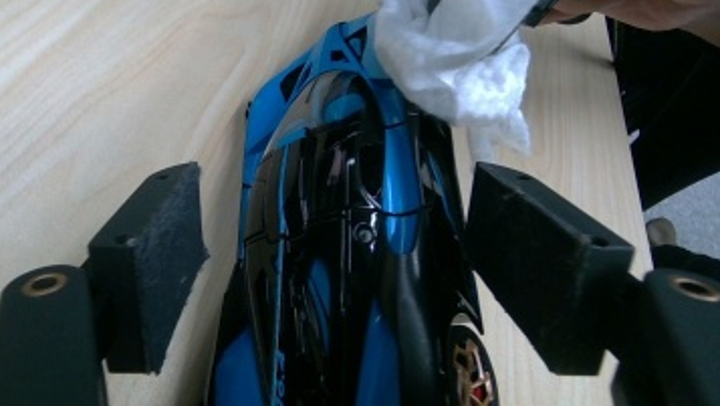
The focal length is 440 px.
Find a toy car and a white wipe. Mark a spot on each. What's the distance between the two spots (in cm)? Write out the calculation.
Toy car: pixel (351, 318), depth ≈ 8.3 cm
White wipe: pixel (460, 79), depth ≈ 11.2 cm
Gap across the image ≈ 6.0 cm
Depth gap = 11.2 - 8.3 = 2.9 cm
Total distance = √(gap across the image² + depth gap²) = √(6.0² + 2.9²) = 6.7 cm
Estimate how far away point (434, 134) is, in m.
0.10
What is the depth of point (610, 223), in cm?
22.4
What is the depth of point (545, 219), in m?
0.07
